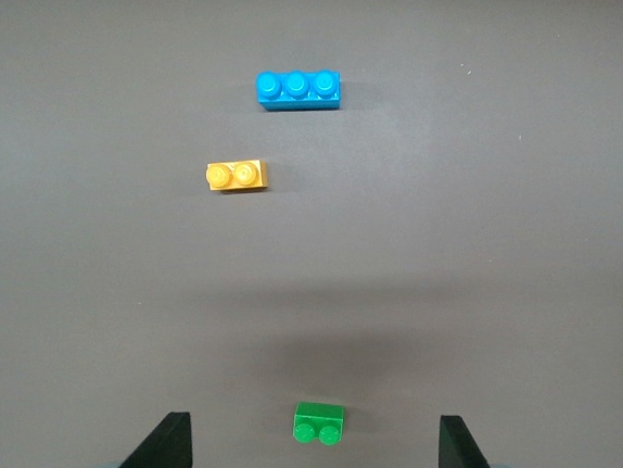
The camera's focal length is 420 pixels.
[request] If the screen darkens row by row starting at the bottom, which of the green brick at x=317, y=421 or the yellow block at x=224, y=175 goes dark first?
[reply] the green brick
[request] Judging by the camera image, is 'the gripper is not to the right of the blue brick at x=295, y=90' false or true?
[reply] false
